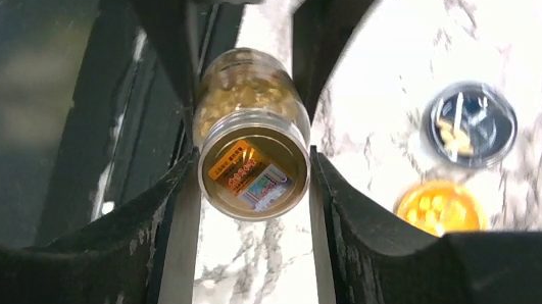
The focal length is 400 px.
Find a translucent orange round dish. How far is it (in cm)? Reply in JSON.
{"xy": [439, 206], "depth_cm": 35.5}
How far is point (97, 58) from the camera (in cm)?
42.6
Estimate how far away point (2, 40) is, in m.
0.445
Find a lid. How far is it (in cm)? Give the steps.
Pixel: (471, 122)
Edges: (439, 94), (502, 157)
Span in pixels = √((502 − 439)² + (157 − 94)²) = 89 px
True span ≈ 7.6 cm
Depth = focal length × true span ÷ span in pixels = 400 × 7.6 ÷ 89 = 34.2 cm
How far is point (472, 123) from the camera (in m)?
0.354
